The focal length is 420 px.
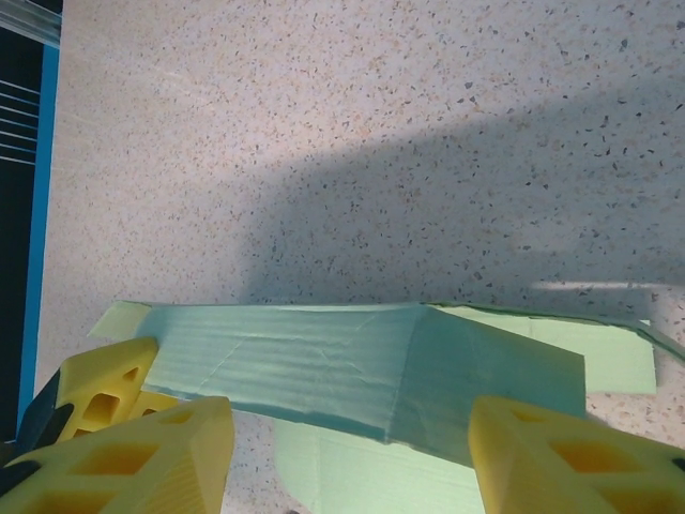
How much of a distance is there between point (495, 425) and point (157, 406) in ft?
0.468

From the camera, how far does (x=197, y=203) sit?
37.4 centimetres

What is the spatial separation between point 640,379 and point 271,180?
0.844ft

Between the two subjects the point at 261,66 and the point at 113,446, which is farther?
the point at 261,66

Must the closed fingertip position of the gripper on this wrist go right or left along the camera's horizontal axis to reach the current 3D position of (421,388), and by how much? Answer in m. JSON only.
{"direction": "right", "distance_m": 0.017}

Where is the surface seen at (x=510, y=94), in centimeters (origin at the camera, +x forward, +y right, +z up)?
(21.8, 8.7, 8.7)

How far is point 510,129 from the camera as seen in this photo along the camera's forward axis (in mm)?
217

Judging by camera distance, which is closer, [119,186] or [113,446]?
[113,446]

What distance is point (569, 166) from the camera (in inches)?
7.84

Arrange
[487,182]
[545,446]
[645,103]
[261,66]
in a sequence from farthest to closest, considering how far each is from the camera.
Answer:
[261,66]
[487,182]
[645,103]
[545,446]

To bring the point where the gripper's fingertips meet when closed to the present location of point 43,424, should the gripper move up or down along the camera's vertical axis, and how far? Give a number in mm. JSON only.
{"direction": "down", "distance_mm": 24}

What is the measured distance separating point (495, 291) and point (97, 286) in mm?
448

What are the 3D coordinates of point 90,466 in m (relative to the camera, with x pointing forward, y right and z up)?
(0.067, -0.041, -0.033)

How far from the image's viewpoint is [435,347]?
0.344 ft

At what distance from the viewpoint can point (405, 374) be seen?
0.100 m

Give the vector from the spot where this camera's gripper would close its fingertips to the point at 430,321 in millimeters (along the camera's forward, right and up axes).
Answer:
(14, 21, 19)

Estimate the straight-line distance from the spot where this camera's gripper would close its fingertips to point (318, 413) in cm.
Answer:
1.6

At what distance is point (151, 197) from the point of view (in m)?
0.421

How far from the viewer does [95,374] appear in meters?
0.159

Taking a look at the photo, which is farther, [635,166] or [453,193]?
[453,193]

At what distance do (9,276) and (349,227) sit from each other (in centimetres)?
62.1

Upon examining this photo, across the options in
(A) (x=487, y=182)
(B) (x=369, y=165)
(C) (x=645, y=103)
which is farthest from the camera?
(B) (x=369, y=165)

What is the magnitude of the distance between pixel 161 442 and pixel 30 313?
2.381 feet

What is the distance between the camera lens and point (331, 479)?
0.888ft

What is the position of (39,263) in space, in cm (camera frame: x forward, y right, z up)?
(63.2, -46.5, -0.4)

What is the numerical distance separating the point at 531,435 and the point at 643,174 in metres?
0.164

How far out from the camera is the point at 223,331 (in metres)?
0.153
